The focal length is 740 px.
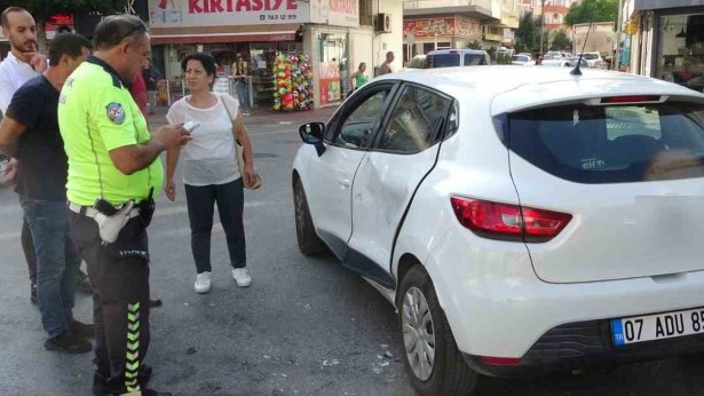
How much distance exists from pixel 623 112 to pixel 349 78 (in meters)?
24.9

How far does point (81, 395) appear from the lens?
12.5 feet

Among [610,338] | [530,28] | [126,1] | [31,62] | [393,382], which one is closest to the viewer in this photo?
[610,338]

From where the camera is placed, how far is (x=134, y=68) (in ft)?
11.4

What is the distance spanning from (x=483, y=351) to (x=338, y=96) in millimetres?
23859

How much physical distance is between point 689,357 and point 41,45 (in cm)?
2483

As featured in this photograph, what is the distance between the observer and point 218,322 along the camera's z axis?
4.82 metres

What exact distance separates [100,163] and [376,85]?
2.12 meters

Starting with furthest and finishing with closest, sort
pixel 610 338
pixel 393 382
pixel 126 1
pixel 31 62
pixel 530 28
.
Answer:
pixel 530 28 → pixel 126 1 → pixel 31 62 → pixel 393 382 → pixel 610 338

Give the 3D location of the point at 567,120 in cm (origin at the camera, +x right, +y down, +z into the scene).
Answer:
(95, -34, 326)

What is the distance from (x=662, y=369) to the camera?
3.90 m

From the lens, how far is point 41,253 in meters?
4.30

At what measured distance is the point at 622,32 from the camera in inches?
1588

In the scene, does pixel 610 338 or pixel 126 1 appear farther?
pixel 126 1

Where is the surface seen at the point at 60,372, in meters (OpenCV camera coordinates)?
(-1.60, 0.96, 4.10)

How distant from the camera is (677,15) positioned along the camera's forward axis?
71.1ft

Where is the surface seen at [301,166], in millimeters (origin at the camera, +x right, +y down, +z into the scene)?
(-398, -249, 5947)

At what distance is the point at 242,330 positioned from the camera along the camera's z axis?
466 cm

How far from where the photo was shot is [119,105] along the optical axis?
3.19m

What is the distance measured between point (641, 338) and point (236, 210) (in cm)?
312

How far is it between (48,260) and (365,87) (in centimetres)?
227

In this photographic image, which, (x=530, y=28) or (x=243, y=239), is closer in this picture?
(x=243, y=239)

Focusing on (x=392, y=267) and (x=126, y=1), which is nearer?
(x=392, y=267)
